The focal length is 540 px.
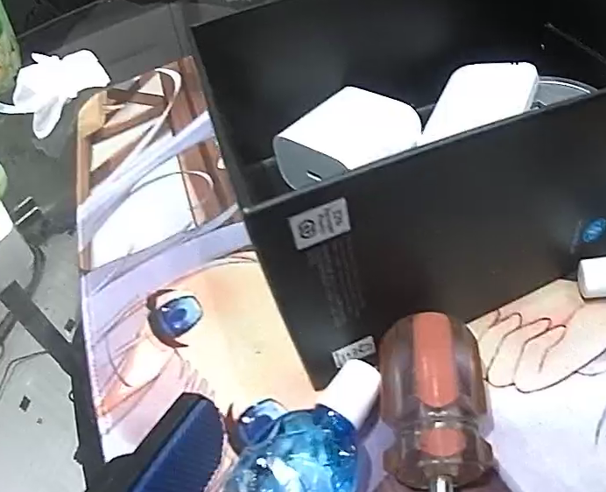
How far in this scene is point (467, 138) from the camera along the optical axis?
11.3cm

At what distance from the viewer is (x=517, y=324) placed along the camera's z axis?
0.524ft

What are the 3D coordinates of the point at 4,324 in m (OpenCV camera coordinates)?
(-0.134, 0.033, 0.210)

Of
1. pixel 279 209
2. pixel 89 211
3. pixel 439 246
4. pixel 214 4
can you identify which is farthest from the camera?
pixel 214 4

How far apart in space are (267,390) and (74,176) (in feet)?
0.58

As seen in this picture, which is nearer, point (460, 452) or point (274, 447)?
point (460, 452)

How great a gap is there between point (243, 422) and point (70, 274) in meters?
0.11

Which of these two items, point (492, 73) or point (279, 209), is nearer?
point (279, 209)

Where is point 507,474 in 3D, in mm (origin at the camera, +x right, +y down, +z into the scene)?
(52, 63, 128)

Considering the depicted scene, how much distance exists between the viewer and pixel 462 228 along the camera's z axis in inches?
5.19

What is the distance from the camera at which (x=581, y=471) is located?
122 mm

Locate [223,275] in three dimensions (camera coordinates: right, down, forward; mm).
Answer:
(-30, 11, 201)

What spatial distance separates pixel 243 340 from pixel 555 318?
0.339ft

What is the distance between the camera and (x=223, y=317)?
0.19 meters

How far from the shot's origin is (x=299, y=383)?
16.3 cm

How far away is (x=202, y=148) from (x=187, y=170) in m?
0.02

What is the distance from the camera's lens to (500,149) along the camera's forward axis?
0.12 m

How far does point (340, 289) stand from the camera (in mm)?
131

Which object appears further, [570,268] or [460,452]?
[570,268]

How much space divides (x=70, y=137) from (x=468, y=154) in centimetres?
26.7

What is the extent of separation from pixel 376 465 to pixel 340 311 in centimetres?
4.5

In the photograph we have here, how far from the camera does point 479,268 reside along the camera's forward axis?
146mm

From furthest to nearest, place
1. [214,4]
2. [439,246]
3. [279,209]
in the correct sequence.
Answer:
1. [214,4]
2. [439,246]
3. [279,209]
